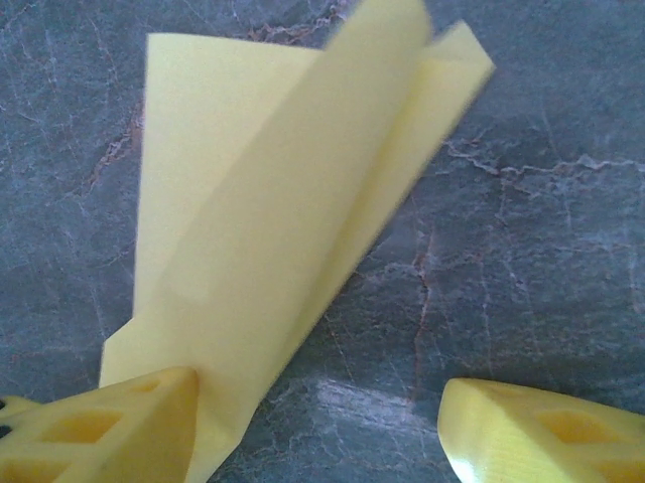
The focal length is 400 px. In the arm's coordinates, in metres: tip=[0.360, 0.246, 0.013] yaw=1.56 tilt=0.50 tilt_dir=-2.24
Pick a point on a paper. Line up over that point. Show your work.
Paper: at (283, 151)
Going straight down, the gripper lands at: (338, 373)
Gap right in the image ≈ -0.013 m
Gap up in the image ≈ 0.055 m
Image right, in the arm's axes = (cos(yaw), sin(yaw)) = (cos(1.56), sin(1.56)) = (0.011, 1.000)
Image up, in the arm's axes = (-sin(yaw), cos(yaw)) = (-1.000, 0.011)
Move = gap right × image right + gap up × image up = -0.013 × (0.011, 1.000) + 0.055 × (-1.000, 0.011) = (-0.055, -0.012) m
Target = tip + move = (0.360, 0.246) + (-0.055, -0.012) = (0.305, 0.234) m
Distance to move = √((-0.055)² + (-0.012)²) = 0.056 m
Lined up before moving (within 0.02 m)? 0.056 ≥ 0.02, so no
